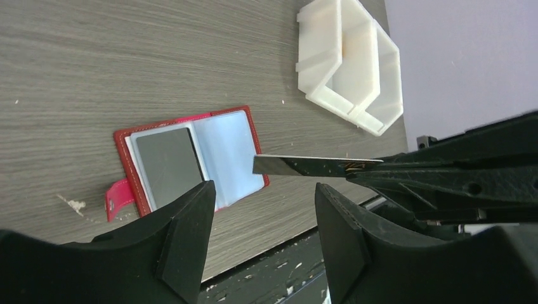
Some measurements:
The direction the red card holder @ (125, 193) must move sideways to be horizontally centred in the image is right.
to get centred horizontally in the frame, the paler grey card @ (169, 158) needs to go right.
